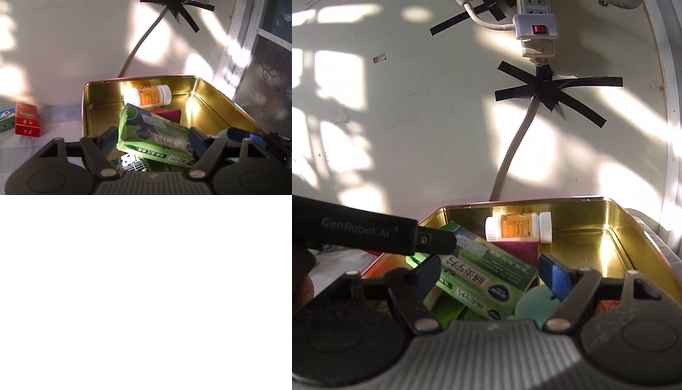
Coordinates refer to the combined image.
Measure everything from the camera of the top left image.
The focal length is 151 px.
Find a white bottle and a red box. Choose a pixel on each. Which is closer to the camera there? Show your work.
White bottle: at (147, 96), depth ≈ 33.6 cm
Red box: at (27, 119), depth ≈ 22.3 cm
Depths: 22.3 < 33.6
Closer: red box
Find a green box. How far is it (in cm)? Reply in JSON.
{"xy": [154, 134], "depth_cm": 20.0}
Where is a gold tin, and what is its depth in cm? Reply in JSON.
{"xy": [213, 104], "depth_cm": 38.1}
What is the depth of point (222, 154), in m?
0.077
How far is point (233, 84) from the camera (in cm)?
52.8
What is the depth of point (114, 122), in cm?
31.5
